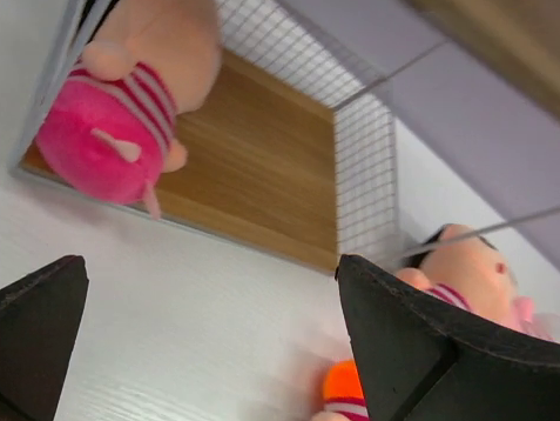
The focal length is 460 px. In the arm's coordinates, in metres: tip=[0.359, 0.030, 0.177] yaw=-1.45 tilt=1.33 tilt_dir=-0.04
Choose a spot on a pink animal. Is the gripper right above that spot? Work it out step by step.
Pink animal: at (149, 65)
Where the gripper would land: (64, 331)
Offset right in the image ~ 0.007 m
Offset up in the image ~ 0.146 m
Image right, in the arm's axes = (cos(yaw), sin(yaw)) = (cos(-1.45), sin(-1.45)) = (0.121, -0.993)
Image up, in the arm's axes = (-sin(yaw), cos(yaw)) = (0.993, 0.121)
Move = offset right * image right + offset up * image up = 0.007 * (0.121, -0.993) + 0.146 * (0.993, 0.121) = (0.146, 0.011) m
Target = tip + move = (0.359, 0.030) + (0.146, 0.011) = (0.505, 0.041) m
Length of the move = sqrt(0.146**2 + 0.011**2) = 0.146 m
Lined up (within 0.02 m)? 0.146 >= 0.02, so no
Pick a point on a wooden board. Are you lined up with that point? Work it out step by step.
Wooden board: at (256, 185)
Where the gripper would land: (64, 331)
Offset right in the image ~ 0.146 m
Offset up in the image ~ 0.136 m
Image right, in the arm's axes = (cos(yaw), sin(yaw)) = (cos(-1.45), sin(-1.45)) = (0.121, -0.993)
Image up, in the arm's axes = (-sin(yaw), cos(yaw)) = (0.993, 0.121)
Move = offset right * image right + offset up * image up = 0.146 * (0.121, -0.993) + 0.136 * (0.993, 0.121) = (0.153, -0.129) m
Target = tip + move = (0.359, 0.030) + (0.153, -0.129) = (0.512, -0.099) m
Length of the move = sqrt(0.153**2 + (-0.129)**2) = 0.200 m
Lined up (within 0.02 m)? 0.200 >= 0.02, so no
